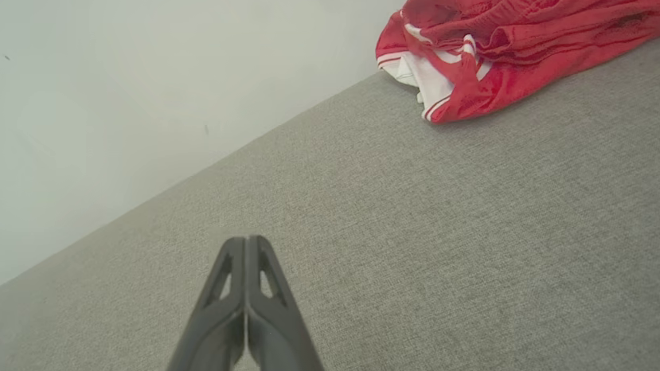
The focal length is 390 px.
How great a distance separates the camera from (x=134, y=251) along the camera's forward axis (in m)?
0.349

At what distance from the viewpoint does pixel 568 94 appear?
281mm

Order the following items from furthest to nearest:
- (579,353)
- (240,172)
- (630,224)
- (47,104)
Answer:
(47,104) → (240,172) → (630,224) → (579,353)

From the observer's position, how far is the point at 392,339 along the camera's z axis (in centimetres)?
18.8

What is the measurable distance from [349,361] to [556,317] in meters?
0.091

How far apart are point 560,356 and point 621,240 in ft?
0.210

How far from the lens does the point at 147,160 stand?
2.028 ft

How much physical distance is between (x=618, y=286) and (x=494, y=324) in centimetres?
5.1

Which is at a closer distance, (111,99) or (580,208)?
(580,208)

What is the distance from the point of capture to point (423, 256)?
0.722ft

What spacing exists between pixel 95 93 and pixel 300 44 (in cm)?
31.8

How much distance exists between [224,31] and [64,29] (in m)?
0.227

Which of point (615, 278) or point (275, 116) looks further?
point (275, 116)

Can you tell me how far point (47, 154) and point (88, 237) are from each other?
0.791 feet

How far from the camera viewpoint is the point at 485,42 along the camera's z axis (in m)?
0.301

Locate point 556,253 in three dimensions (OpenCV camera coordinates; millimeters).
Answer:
(104, 32, 196)

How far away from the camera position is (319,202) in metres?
0.291

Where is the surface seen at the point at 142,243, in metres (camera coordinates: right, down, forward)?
(-0.184, 0.055, 0.356)

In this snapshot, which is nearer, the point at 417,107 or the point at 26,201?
the point at 417,107

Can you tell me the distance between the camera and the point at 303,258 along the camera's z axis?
0.251m

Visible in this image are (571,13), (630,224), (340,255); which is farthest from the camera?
(571,13)

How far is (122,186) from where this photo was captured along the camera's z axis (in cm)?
62.8

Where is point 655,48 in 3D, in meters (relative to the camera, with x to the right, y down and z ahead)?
(0.206, -0.086, 0.289)
